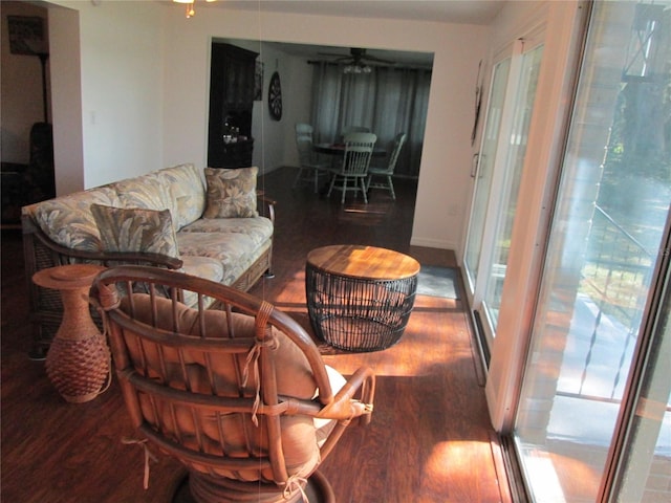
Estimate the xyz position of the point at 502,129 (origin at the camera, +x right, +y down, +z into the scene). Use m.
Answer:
(1.13, -0.83, 3.56)

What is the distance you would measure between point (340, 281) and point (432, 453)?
1082mm

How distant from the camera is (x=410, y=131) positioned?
10094 millimetres

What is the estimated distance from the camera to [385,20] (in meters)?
4.99

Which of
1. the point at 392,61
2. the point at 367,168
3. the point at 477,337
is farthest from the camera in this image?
the point at 392,61

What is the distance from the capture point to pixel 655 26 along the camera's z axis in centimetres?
138

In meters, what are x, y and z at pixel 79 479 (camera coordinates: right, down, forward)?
(-0.91, 0.81, 1.87)

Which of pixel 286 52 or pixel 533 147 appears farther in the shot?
pixel 286 52

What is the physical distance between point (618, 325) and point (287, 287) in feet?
9.14

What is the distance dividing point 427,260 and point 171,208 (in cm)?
251

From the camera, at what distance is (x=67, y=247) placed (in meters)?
2.48

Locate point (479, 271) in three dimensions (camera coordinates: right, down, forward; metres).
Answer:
(1.04, 0.15, 3.78)

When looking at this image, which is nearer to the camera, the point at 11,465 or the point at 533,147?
the point at 11,465

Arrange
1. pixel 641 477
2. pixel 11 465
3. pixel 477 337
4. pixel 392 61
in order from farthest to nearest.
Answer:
pixel 392 61, pixel 477 337, pixel 11 465, pixel 641 477

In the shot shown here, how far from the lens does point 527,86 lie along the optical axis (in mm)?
3143

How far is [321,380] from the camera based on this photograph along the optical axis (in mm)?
1325

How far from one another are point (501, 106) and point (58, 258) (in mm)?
2990

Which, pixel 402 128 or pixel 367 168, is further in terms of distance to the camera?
pixel 402 128

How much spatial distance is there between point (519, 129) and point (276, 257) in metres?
2.35

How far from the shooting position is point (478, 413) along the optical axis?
2.51 meters

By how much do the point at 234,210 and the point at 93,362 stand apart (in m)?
1.85

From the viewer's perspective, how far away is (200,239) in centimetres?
335

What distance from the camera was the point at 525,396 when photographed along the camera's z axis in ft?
7.20
